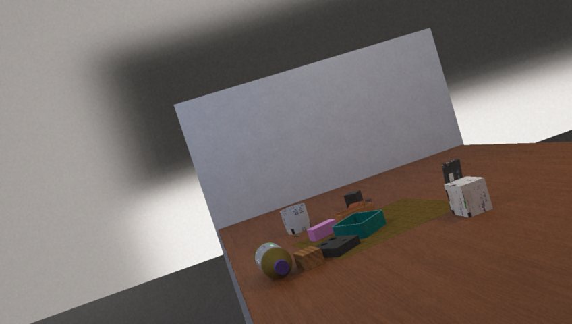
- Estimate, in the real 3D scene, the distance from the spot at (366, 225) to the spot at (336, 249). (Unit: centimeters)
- 12.7 centimetres
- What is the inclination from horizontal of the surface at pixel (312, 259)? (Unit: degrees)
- 90 degrees
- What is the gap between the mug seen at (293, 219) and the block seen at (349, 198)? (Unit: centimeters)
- 13.3 centimetres
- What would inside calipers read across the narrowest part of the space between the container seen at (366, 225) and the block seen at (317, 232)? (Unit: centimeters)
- 4.8 centimetres
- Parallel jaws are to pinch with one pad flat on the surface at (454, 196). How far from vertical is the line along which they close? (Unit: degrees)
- 90 degrees
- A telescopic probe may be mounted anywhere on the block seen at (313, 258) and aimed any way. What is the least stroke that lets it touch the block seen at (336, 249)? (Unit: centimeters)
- 1.3 centimetres
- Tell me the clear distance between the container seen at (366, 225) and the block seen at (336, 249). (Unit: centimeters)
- 2.4 centimetres
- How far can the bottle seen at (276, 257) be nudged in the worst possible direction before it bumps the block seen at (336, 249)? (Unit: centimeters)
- 6.1 centimetres
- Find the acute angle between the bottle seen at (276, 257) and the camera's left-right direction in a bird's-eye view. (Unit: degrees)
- 75 degrees
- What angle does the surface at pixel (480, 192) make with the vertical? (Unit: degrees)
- 0 degrees
